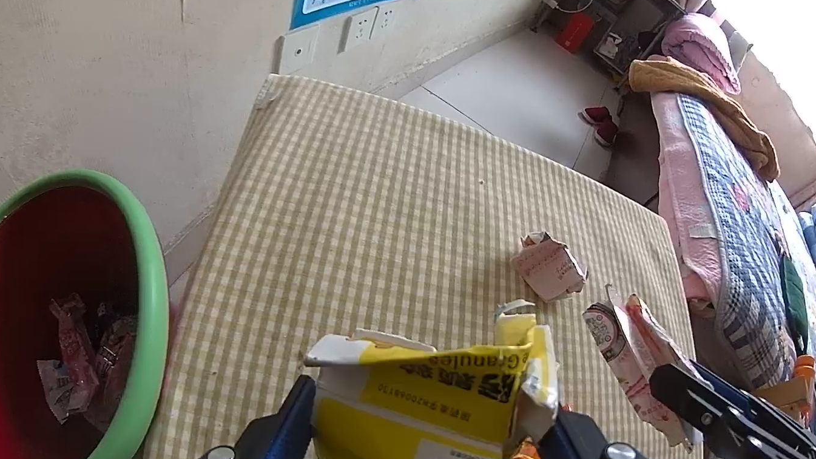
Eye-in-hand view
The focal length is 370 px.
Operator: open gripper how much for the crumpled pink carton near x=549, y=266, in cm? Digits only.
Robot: 5.1
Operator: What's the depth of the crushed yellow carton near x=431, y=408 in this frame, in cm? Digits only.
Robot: 9.8
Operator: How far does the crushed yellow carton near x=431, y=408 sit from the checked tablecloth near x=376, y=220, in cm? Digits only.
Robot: 22.1
